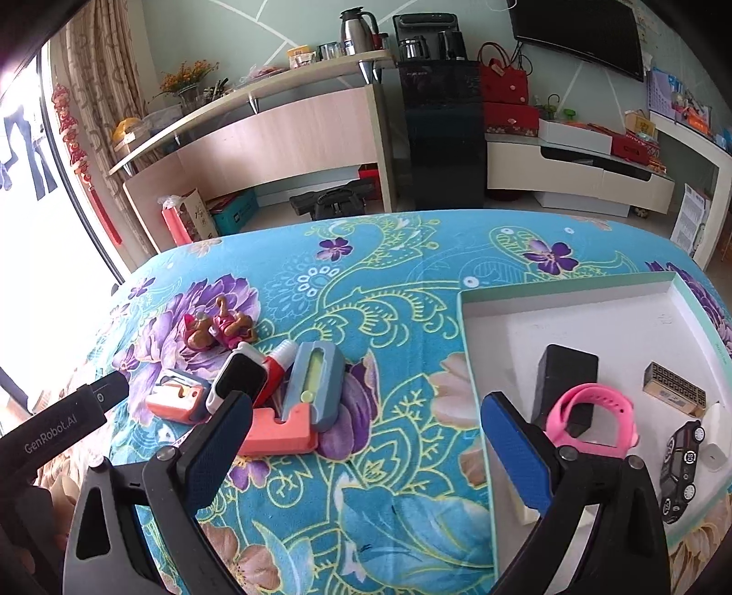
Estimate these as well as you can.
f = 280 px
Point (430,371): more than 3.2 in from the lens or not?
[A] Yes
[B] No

[A] Yes

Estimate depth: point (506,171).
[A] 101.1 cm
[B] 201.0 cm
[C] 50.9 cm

[A] 101.1 cm

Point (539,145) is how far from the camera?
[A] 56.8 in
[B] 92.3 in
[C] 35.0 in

[C] 35.0 in

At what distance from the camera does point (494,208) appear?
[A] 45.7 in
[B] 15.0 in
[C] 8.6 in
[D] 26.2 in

[A] 45.7 in

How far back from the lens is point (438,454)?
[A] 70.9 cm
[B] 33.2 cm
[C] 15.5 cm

[C] 15.5 cm

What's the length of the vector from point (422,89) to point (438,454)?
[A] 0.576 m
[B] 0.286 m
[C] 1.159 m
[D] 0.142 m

[C] 1.159 m

